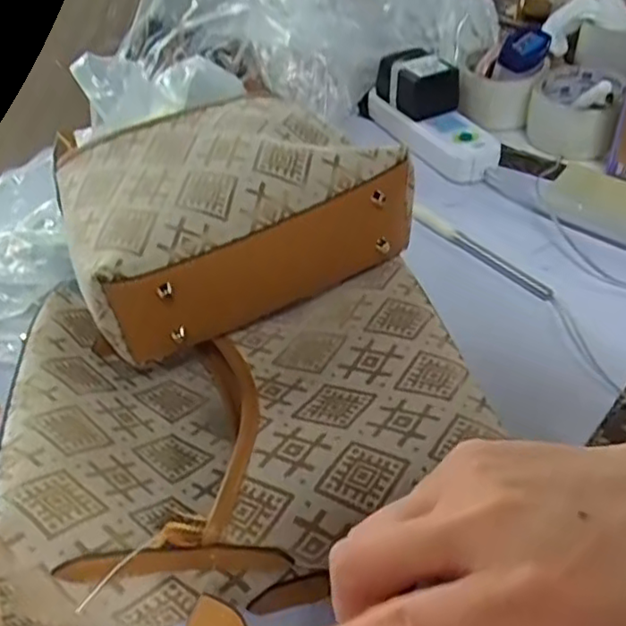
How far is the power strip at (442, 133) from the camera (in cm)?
65.9
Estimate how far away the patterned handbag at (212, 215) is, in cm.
42.1
